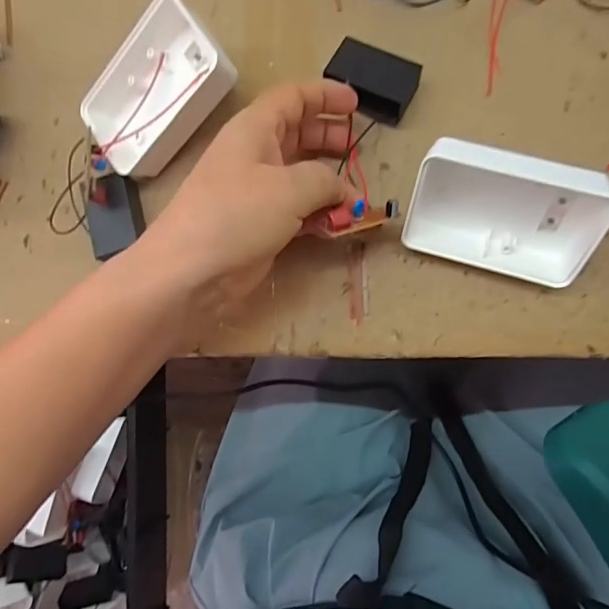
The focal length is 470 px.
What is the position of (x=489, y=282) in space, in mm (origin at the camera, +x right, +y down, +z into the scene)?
(104, -11, 264)

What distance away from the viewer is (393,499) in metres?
0.389

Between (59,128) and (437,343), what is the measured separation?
11.00 inches

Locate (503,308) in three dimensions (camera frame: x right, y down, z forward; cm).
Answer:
(11.1, 0.3, 26.1)

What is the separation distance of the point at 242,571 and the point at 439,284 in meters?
0.265

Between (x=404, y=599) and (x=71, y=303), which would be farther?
(x=404, y=599)

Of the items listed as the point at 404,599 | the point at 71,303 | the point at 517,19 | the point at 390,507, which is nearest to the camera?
the point at 71,303

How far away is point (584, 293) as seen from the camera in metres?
0.254

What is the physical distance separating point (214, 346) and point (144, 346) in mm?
68

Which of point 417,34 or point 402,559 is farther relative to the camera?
point 402,559

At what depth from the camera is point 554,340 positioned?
0.255 metres

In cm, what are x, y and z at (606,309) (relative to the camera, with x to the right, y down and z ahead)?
(16.3, 0.4, 25.2)

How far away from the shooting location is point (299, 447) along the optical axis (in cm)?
42.9

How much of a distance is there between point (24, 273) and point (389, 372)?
1.080 ft

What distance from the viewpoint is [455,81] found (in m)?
0.281

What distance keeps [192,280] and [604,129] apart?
24.0 centimetres

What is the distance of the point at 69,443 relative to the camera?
23.3 centimetres

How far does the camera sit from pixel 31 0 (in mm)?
337

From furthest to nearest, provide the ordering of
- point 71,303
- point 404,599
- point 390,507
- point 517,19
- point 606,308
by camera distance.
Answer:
point 390,507
point 404,599
point 517,19
point 606,308
point 71,303

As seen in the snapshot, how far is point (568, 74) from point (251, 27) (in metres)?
0.191

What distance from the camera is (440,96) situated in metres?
0.282

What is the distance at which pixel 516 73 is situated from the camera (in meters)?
0.275

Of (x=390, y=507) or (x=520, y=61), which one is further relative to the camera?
(x=390, y=507)
